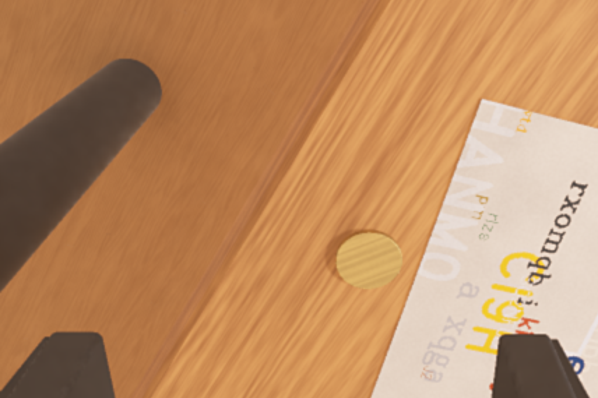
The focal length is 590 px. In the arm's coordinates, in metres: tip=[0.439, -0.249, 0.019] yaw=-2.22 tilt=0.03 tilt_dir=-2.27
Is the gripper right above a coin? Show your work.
Coin: pixel (368, 259)
Going straight down, the gripper lands at: (313, 238)
Gap right in the picture ≈ 0.015 m
Gap up in the picture ≈ -0.005 m
Picture right, in the arm's axes = (cos(yaw), sin(yaw)) = (cos(-2.22), sin(-2.22)) = (-0.605, -0.797)
Picture up, in the arm's axes = (-sin(yaw), cos(yaw)) = (0.797, -0.605)
Move = gap right × picture right + gap up × picture up = 0.015 × (-0.605, -0.797) + (-0.005) × (0.797, -0.605) = (-0.013, -0.009) m
Goal = tip + move = (0.439, -0.249) + (-0.013, -0.009) = (0.426, -0.258) m
Length of the move = √((-0.013)² + (-0.009)²) = 0.016 m
Lined up (within 0.02 m)? 0.016 < 0.02, so yes
